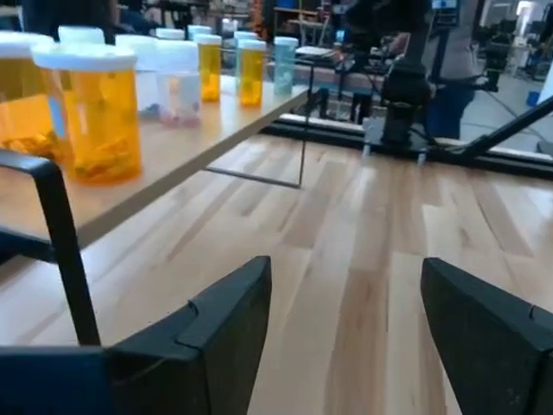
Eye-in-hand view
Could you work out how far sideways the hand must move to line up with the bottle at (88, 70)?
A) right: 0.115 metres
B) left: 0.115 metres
B) left: 0.115 metres
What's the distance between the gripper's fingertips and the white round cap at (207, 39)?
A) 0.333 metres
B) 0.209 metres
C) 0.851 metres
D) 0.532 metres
A) 0.333 metres
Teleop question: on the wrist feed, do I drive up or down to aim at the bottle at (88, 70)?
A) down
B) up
B) up
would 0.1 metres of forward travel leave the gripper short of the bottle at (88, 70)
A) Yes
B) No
B) No
